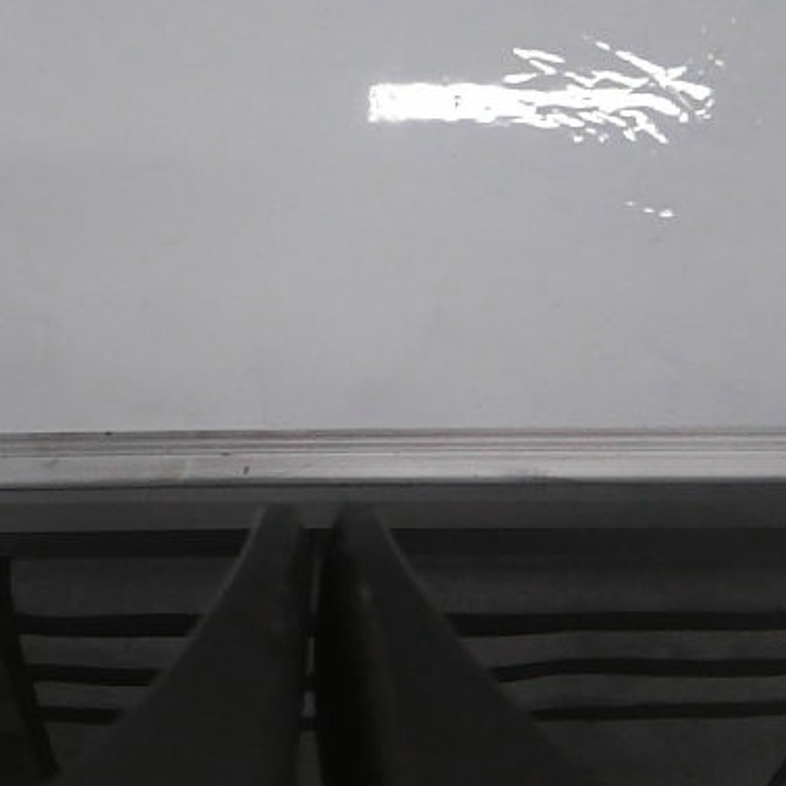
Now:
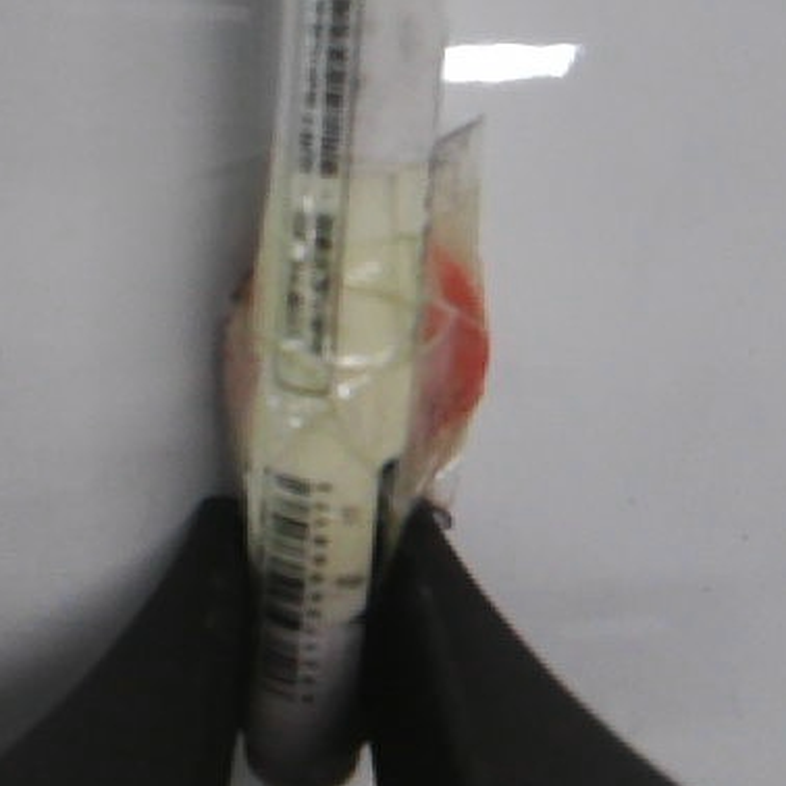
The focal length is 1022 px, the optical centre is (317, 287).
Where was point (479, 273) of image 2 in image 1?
out of view
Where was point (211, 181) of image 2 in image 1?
out of view
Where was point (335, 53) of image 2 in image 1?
out of view
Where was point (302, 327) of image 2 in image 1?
out of view
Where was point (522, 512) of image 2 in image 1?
out of view
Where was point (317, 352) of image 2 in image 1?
out of view
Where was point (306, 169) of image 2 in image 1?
out of view
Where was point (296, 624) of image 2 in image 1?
out of view
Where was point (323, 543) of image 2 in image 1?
out of view
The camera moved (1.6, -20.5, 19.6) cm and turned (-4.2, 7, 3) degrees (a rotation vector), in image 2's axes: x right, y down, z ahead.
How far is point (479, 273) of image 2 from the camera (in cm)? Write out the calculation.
Same point in image 1: out of view, so can't triangulate
Estimated depth ≈ 11.4 cm
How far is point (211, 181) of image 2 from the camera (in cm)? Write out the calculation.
Same point in image 1: out of view, so can't triangulate
Estimated depth ≈ 11.2 cm
